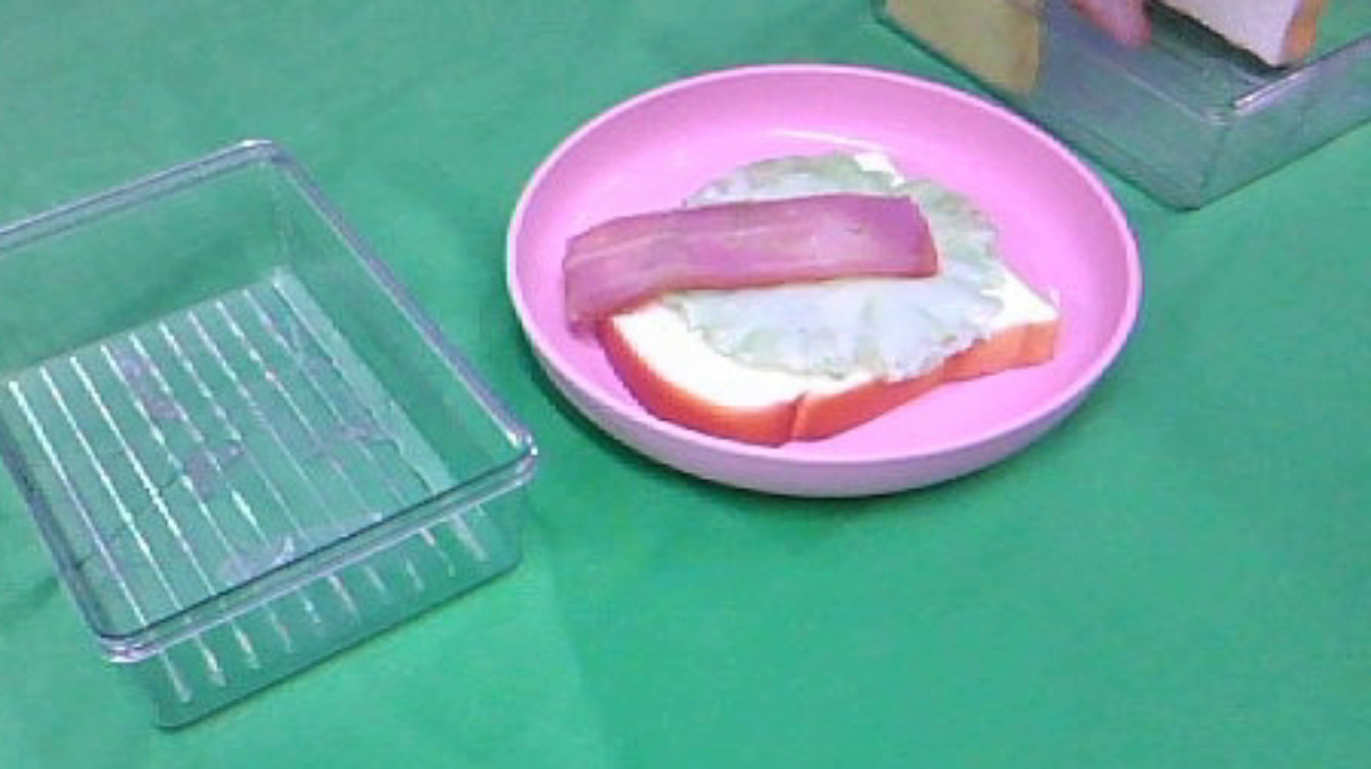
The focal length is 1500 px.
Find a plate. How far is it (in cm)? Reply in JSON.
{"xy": [651, 151], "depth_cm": 57.1}
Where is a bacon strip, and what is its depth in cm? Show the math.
Pixel: (829, 236)
Opposite edges: (565, 280), (924, 222)
Apparent size = sqrt((924 - 565)**2 + (280 - 222)**2) = 364 px
Actual size ~ 12.3 cm
Distance = focal length * actual size / apparent size = 1500 * 12.3 / 364 = 50.7 cm
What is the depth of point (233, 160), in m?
0.53
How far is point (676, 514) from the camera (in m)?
0.48
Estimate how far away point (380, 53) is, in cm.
65.9
